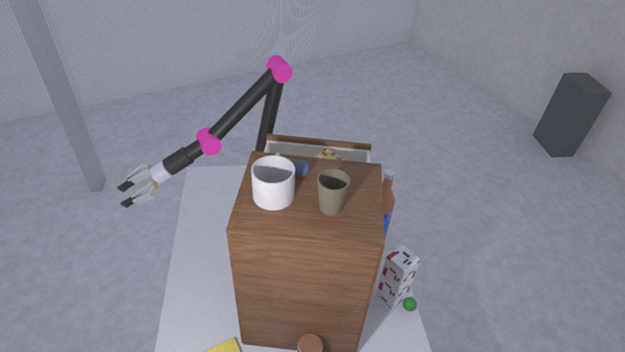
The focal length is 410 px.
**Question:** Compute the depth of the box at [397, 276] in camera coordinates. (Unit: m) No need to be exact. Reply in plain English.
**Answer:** That's 1.17 m.

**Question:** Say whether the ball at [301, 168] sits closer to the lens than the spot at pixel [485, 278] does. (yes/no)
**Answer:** yes

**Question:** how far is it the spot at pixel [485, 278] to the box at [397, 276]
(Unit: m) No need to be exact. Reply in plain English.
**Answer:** They're about 1.48 m apart.

